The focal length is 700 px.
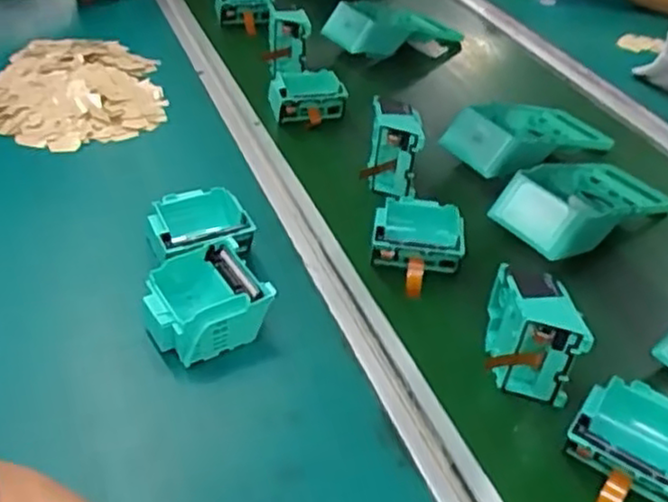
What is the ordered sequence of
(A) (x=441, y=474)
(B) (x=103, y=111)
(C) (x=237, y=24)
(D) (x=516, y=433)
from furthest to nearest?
(C) (x=237, y=24) → (B) (x=103, y=111) → (D) (x=516, y=433) → (A) (x=441, y=474)

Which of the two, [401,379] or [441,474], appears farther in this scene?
[401,379]

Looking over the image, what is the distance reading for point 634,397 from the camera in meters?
0.449

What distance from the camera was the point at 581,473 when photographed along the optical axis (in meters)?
0.447

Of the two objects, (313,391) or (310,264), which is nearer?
(313,391)

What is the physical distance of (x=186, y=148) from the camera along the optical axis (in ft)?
2.352

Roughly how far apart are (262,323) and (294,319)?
33 millimetres

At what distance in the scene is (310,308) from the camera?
20.96 inches

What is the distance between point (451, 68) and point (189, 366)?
598 mm

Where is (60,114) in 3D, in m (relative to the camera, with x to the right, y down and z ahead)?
(-0.286, -0.143, 0.730)

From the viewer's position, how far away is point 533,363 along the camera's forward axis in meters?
0.463

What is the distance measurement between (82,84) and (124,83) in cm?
4.4

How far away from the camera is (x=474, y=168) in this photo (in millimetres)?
683

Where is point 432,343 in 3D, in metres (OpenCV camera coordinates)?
(0.075, 0.071, 0.531)

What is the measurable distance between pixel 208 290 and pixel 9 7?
723 mm

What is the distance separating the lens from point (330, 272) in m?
0.567

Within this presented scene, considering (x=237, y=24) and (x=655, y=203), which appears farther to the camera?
(x=237, y=24)

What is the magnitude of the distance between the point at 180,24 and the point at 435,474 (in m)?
0.729

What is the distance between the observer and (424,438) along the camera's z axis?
44.5 cm

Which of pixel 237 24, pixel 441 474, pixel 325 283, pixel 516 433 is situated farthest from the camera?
pixel 237 24

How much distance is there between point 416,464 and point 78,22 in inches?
35.04

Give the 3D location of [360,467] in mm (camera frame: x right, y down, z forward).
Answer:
(16, 133, 430)

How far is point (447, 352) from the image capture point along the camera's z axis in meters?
0.522
